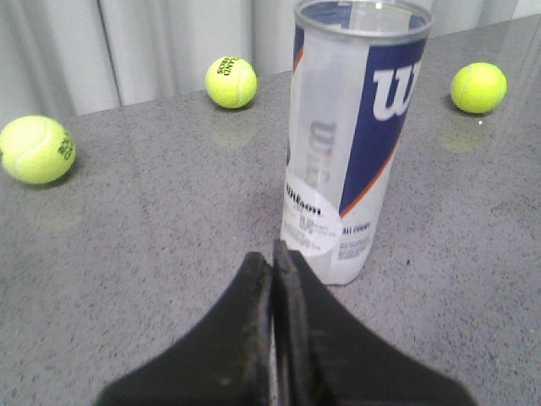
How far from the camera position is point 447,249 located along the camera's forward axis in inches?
14.63

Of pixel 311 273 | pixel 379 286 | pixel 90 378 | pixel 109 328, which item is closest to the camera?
pixel 311 273

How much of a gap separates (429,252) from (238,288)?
0.311 m

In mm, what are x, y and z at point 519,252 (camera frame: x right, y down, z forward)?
(220, 60, 371)

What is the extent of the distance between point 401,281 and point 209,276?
0.518 ft

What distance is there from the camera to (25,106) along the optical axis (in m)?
0.510

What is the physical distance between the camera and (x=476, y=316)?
12.52 inches

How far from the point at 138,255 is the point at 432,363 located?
244 millimetres

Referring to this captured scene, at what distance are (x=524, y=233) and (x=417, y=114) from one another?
227 millimetres

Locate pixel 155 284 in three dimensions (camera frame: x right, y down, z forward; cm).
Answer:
(-9.3, 8.1, 33.4)

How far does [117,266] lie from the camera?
348 millimetres

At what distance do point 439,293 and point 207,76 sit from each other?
0.371 metres

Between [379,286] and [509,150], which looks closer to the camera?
[379,286]

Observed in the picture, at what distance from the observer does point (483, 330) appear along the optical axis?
0.309 meters

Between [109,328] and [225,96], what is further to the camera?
[225,96]

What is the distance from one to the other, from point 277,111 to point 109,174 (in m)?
0.236

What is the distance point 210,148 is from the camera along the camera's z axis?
1.608 ft

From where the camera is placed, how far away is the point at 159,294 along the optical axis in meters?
0.327

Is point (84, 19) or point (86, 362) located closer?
point (86, 362)

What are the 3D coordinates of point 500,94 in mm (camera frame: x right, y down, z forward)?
(296, -116, 538)

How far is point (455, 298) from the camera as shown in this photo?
331 millimetres

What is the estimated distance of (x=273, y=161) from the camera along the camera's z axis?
473mm

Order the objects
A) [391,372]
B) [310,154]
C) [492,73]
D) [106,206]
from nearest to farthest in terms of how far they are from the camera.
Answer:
[391,372], [310,154], [106,206], [492,73]
